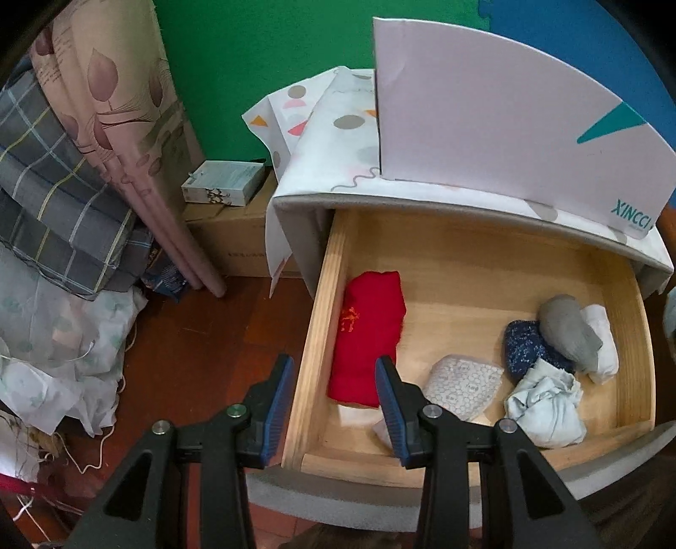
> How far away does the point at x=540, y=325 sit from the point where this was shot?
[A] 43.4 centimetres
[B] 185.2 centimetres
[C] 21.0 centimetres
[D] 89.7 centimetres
C
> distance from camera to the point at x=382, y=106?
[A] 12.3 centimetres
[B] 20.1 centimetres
A
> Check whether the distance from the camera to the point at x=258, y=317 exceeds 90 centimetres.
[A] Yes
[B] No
B
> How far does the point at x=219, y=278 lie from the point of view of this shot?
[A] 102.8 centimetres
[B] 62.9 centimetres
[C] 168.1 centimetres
B
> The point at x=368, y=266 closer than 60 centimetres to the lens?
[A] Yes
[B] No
A
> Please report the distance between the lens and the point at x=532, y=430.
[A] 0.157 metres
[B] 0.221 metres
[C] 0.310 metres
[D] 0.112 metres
A
